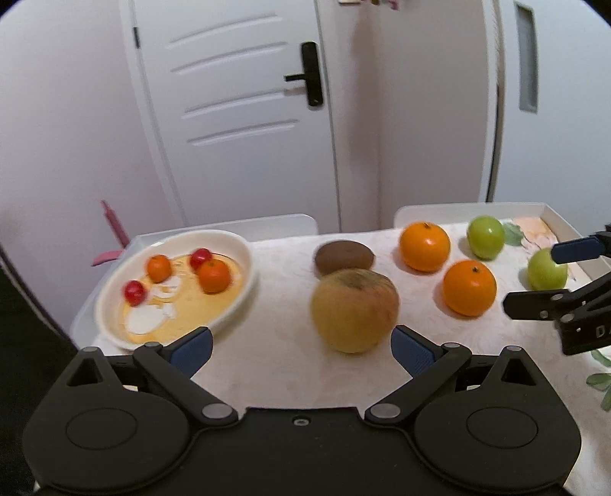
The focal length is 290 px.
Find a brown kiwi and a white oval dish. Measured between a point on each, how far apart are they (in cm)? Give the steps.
Brown kiwi: at (343, 258), depth ≈ 29.3 cm
White oval dish: at (115, 289), depth ≈ 29.9 cm
Offset in the image plane ≈ 27.8 cm
Depth offset = 29.9 - 29.3 = 0.6 cm
Total distance = √(offset in the image plane² + depth offset²) = √(27.8² + 0.6²) = 27.8 cm
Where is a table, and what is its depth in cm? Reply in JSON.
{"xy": [290, 223], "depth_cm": 36.5}
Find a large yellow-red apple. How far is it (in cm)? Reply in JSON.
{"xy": [354, 309], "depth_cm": 19.8}
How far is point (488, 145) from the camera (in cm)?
34.9
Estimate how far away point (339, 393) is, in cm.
20.4
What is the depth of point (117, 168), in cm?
87.5
